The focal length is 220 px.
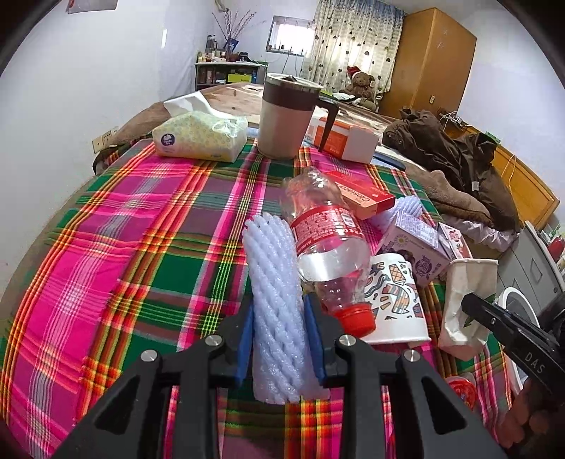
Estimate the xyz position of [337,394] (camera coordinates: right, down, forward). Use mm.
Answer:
(39, 101, 117)

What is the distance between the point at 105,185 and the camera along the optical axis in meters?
0.220

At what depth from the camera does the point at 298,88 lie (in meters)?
0.241

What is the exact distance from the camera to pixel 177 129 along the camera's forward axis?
257 mm

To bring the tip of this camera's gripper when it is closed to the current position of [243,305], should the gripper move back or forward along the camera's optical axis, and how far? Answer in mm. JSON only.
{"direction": "back", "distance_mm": 29}

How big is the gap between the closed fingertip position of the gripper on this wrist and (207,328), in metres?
0.054

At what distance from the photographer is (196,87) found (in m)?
1.773

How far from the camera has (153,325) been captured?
12.7 cm

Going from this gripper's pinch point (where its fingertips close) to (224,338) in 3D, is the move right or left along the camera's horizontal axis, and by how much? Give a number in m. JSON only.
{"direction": "left", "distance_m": 0.021}

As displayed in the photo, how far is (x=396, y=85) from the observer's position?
63.75 inches

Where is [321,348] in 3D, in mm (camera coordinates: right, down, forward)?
(16, 40, 75)

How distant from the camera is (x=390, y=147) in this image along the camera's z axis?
807mm

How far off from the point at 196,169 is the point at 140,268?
166 mm

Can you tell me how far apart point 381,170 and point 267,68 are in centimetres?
244.7

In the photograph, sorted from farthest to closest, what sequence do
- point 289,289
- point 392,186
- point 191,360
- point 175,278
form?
point 392,186
point 175,278
point 289,289
point 191,360

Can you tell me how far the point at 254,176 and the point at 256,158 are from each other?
0.188 ft

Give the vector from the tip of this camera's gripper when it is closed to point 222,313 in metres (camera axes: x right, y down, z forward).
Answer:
(-0.040, 0.015, 0.016)

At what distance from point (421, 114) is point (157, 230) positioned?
3.560ft

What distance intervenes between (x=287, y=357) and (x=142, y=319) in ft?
0.361

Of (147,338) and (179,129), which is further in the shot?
(179,129)

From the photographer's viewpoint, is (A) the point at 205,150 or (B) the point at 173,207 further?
(A) the point at 205,150

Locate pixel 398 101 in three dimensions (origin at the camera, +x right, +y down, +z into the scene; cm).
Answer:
(123.1, -147.2, 163.8)

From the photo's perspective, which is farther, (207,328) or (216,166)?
(216,166)

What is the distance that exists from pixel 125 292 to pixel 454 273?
27.7 cm

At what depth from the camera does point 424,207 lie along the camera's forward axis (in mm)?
324

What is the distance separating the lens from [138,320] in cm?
12.6

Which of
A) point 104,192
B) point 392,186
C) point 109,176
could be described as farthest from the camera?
point 392,186
